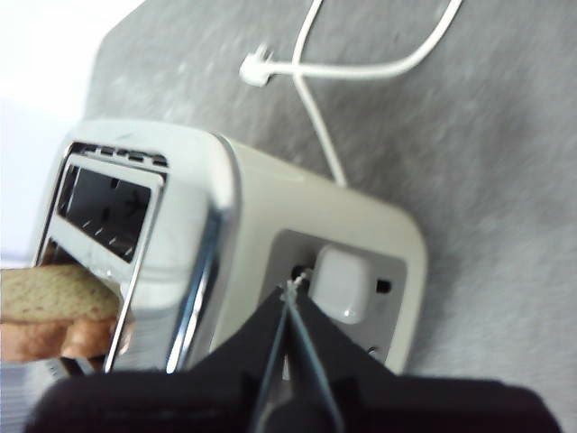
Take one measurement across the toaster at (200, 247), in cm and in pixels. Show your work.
Actual size ≈ 26.8 cm
Edges: (38, 245), (425, 250)
Apparent size = √((425 - 38)² + (250 - 245)²) = 387 px
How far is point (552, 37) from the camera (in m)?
0.259
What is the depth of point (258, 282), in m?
0.165
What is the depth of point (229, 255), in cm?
15.5
